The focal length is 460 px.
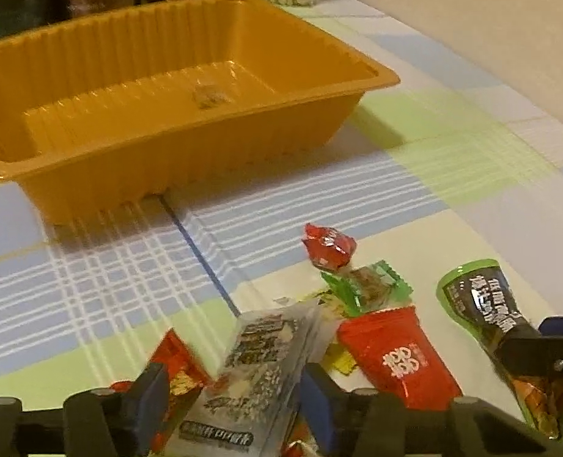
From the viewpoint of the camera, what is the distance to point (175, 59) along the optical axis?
394 millimetres

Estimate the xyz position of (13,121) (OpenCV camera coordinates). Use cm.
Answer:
(-21.3, -9.1, 31.7)

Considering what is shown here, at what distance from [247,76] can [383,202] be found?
191 millimetres

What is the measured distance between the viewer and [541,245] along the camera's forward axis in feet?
0.97

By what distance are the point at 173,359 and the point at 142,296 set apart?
52 millimetres

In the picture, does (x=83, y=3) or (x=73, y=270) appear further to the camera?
(x=83, y=3)

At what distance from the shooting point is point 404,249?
27.2 centimetres

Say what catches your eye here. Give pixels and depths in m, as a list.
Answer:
- silver-grey pack (257,382): 0.161 m
- orange tray (102,74): 0.361 m
- red wrapper (181,373): 0.178 m
- green-wrapped candy (364,286): 0.226 m
- small red candy (327,247): 0.246 m
- red packet (398,362): 0.184 m

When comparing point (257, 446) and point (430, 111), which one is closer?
point (257, 446)

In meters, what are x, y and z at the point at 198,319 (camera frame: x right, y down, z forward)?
(-0.040, 0.044, 0.219)

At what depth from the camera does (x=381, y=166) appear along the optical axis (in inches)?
13.08

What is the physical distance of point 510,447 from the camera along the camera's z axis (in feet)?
0.24

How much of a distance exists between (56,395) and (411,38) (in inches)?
23.41

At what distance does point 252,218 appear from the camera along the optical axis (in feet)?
0.90

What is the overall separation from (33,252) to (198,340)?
110 millimetres

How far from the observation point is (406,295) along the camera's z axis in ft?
0.78

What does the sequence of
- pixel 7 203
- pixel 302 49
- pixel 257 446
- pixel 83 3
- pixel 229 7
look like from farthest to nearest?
pixel 83 3
pixel 229 7
pixel 302 49
pixel 7 203
pixel 257 446

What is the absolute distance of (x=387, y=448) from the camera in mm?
75
